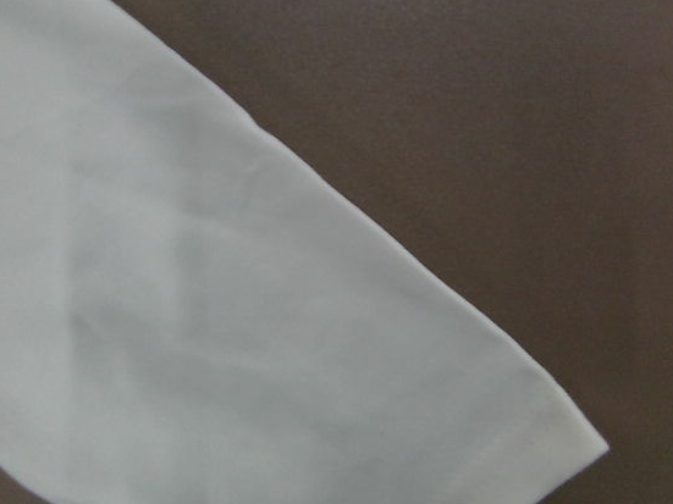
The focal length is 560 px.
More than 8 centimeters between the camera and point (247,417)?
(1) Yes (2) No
(1)
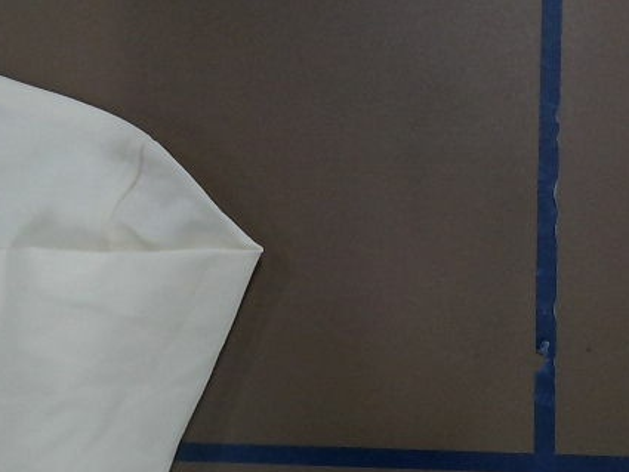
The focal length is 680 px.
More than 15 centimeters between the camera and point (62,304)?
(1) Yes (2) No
(1)
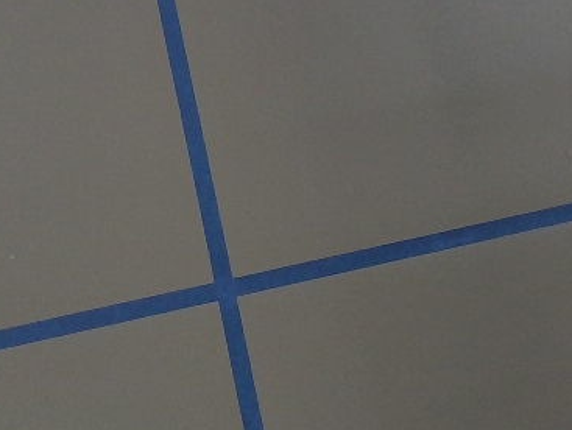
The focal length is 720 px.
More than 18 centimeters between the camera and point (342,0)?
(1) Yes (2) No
(1)
